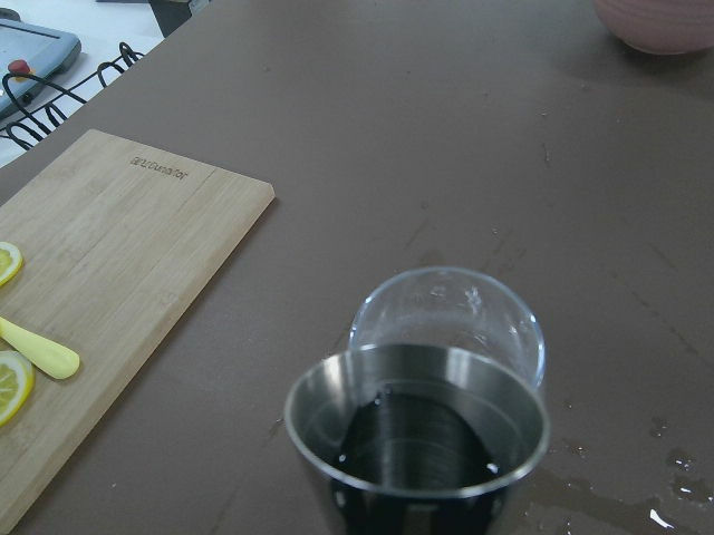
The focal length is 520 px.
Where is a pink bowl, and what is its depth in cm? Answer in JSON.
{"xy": [655, 27], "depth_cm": 51.2}
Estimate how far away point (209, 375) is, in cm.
38.8
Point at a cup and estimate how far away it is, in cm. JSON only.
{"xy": [417, 439], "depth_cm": 20.0}
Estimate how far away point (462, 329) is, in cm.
19.8
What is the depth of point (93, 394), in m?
0.37
